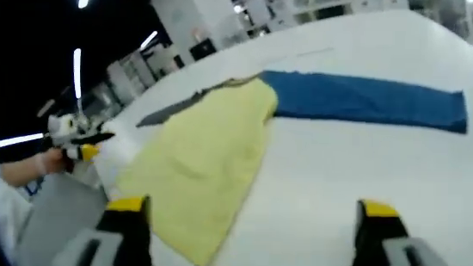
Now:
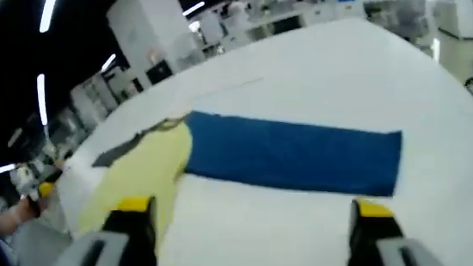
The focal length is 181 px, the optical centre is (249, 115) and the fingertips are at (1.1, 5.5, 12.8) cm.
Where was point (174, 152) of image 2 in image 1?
[254, 101]
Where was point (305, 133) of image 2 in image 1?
[388, 86]
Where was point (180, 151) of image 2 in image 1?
[262, 99]
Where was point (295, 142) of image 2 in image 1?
[379, 92]
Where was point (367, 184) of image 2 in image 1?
[445, 122]
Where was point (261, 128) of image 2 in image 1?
[346, 81]
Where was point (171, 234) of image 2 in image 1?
[263, 173]
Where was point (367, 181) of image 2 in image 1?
[445, 120]
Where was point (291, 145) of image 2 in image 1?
[376, 94]
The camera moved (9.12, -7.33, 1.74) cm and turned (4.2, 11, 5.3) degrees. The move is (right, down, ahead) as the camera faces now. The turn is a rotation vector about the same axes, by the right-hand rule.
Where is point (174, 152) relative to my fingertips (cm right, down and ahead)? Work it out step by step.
Same point in image 1: (254, 101)
Lens distortion: too large to triangulate
Depth by eye ≈ 33.5 cm
Right of the camera ≈ -15.2 cm
Down from the camera ≈ 7.4 cm
Offset = (right, down, depth) - fingertips = (-15.2, 7.4, 33.5) - (1.1, 5.5, 12.8) = (-16.3, 1.9, 20.7) cm
Would the fingertips close on that exact spot? no
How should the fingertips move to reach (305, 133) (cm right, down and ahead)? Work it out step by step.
Same point in image 1: (388, 86)
Lens distortion: too large to triangulate
Depth by eye ≈ 24.9 cm
Right of the camera ≈ 8.0 cm
Down from the camera ≈ 2.6 cm
Offset = (right, down, depth) - fingertips = (8.0, 2.6, 24.9) - (1.1, 5.5, 12.8) = (6.9, -2.9, 12.1) cm
Would the fingertips close on that exact spot? no
